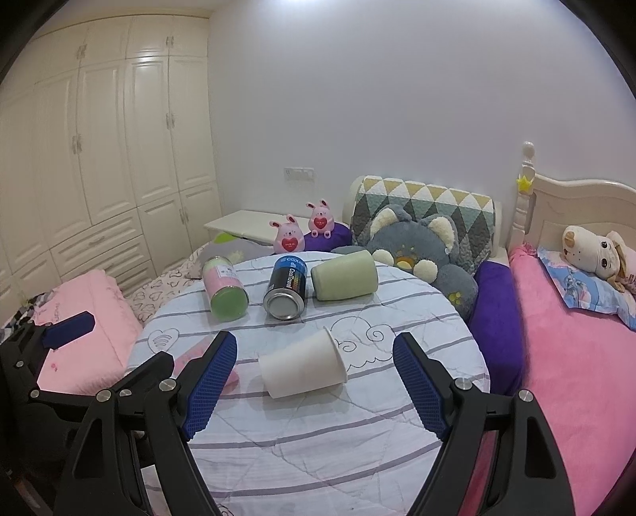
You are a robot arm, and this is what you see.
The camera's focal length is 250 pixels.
the surface at (108, 200) depth (from camera): 124 centimetres
point-to-point distance the surface at (515, 265)–the surface at (425, 167): 63 centimetres
depth diff the surface at (207, 137) - the surface at (515, 265): 100 centimetres
